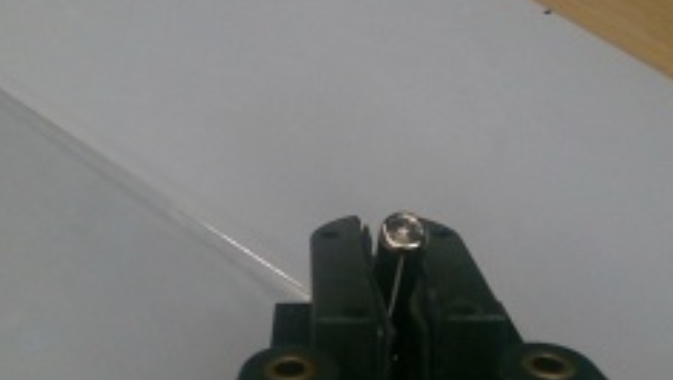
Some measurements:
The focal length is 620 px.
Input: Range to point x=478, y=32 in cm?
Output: 20.8 centimetres
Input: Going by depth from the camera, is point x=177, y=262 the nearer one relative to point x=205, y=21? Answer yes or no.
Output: Yes
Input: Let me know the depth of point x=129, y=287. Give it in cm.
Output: 14.6 centimetres
